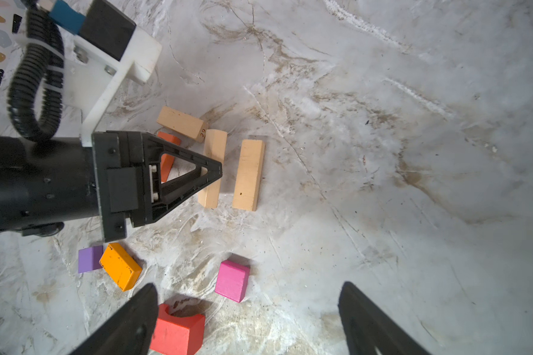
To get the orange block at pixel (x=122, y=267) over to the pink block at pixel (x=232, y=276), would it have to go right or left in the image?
Right

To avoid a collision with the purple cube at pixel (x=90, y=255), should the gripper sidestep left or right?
Right

